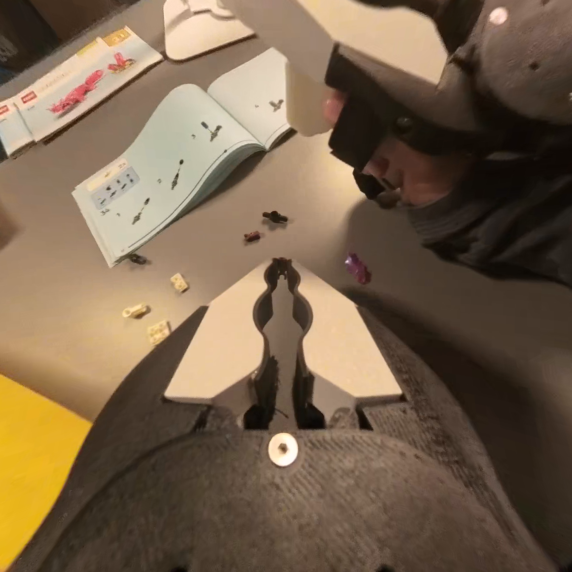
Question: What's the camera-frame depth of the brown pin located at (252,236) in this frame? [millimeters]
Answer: 212 millimeters

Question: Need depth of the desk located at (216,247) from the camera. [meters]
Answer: 0.221 meters

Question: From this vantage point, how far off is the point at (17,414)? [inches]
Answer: 6.2 inches

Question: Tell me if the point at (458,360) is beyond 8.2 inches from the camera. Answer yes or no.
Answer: no

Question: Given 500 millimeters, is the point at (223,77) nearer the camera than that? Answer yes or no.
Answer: yes

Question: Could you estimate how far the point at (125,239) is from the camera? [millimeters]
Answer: 239 millimeters

